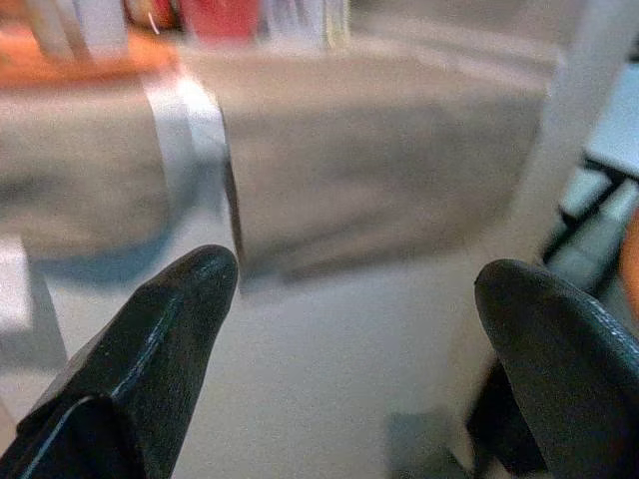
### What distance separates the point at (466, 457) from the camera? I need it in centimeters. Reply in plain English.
Looking through the camera, the point at (466, 457) is about 91.6 cm away.

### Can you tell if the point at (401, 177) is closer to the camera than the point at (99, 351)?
Nope.

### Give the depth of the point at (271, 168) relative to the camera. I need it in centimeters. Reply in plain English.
The depth of the point at (271, 168) is 32.3 cm.

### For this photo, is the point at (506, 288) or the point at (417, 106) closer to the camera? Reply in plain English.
In the comparison between the point at (506, 288) and the point at (417, 106), the closer to the camera is the point at (506, 288).

